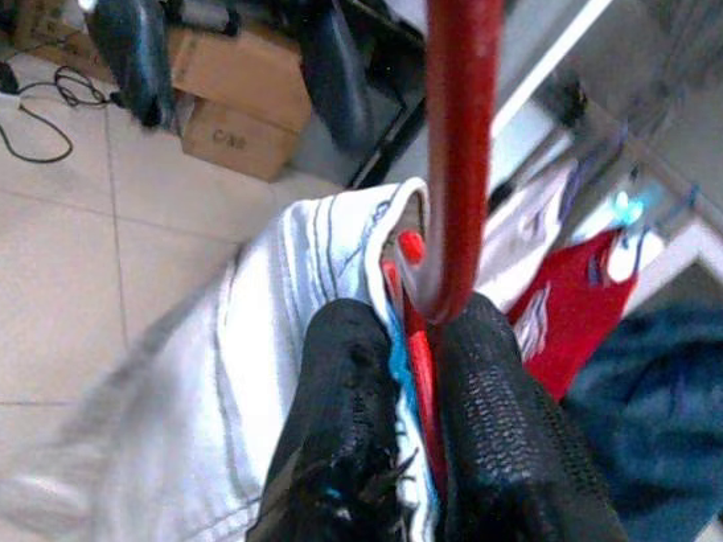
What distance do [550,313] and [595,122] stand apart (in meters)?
0.31

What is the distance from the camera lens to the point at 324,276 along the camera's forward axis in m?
0.12

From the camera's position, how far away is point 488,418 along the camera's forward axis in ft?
0.20

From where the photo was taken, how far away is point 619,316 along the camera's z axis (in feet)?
2.16

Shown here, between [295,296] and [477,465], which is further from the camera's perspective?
[295,296]

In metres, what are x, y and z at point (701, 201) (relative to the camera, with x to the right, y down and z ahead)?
(0.446, -0.091, 0.688)

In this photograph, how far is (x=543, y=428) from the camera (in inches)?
2.35

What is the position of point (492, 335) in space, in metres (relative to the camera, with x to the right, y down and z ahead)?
(0.017, 0.008, 0.070)

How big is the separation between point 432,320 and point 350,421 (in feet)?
0.05

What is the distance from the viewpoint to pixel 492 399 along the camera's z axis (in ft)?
0.20

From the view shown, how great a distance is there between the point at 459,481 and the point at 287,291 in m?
0.08

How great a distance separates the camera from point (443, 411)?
6.5cm

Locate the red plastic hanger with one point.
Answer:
(460, 130)

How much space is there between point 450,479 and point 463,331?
19 millimetres

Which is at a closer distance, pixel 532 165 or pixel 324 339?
pixel 324 339

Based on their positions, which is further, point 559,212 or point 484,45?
point 559,212

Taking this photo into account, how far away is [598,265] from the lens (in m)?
0.71

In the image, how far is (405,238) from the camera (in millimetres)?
92
